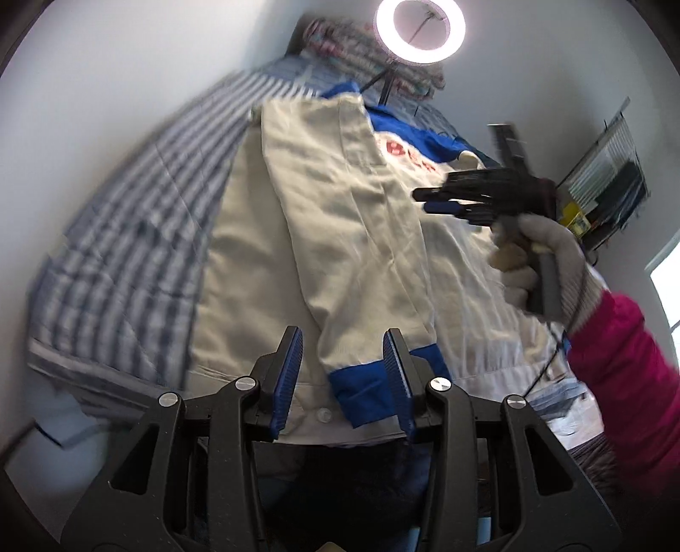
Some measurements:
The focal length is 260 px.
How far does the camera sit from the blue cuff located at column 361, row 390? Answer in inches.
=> Close to 7.0 in.
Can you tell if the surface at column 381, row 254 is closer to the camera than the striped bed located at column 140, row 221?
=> no
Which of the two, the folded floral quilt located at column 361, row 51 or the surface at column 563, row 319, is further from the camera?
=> The more distant is the folded floral quilt located at column 361, row 51.
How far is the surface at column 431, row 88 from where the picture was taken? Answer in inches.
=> I'd say 42.3 in.
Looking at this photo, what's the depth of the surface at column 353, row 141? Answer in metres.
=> Roughly 0.424 m.
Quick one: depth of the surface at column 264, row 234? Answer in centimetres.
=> 27.6 cm or so.
